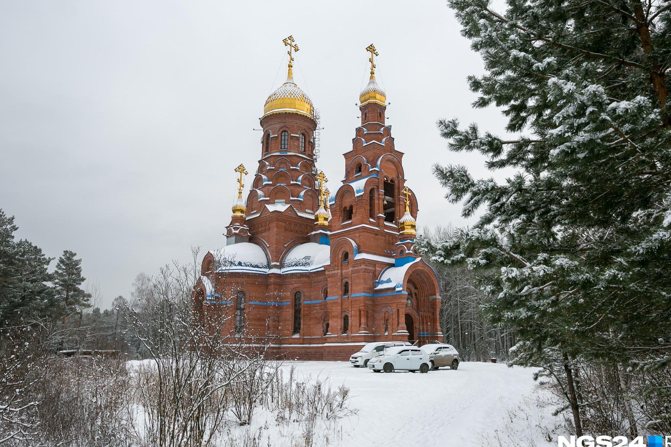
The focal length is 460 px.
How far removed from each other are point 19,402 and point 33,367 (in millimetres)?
816

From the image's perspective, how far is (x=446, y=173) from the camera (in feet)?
18.0

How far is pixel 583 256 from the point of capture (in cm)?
532

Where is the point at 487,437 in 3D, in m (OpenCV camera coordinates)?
(2.84, 4.00, 8.57)

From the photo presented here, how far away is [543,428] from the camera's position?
9.00 metres

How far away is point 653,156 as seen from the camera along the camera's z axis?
14.4ft

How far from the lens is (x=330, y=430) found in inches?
354

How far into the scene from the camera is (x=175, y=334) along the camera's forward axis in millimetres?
7641

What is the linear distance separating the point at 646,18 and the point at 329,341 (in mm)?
23737

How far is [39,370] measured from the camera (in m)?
10.2

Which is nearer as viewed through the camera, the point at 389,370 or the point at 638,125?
the point at 638,125

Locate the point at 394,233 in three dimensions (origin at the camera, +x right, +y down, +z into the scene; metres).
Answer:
(3.69, 0.63, 28.58)

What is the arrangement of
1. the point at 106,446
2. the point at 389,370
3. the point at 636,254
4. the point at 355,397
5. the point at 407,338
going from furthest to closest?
the point at 407,338 → the point at 389,370 → the point at 355,397 → the point at 106,446 → the point at 636,254

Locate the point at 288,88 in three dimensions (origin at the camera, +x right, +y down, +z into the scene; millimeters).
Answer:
(-3590, -10362, 35301)

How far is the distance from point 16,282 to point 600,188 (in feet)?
94.5

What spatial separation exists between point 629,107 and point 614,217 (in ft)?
6.37

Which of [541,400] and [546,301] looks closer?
[546,301]

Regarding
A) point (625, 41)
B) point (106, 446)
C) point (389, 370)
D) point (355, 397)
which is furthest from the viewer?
point (389, 370)

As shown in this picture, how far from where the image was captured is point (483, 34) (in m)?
5.69

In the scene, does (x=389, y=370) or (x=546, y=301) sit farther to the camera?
(x=389, y=370)

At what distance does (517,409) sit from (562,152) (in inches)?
359

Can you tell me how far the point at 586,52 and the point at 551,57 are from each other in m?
0.76

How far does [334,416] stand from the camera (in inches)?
374
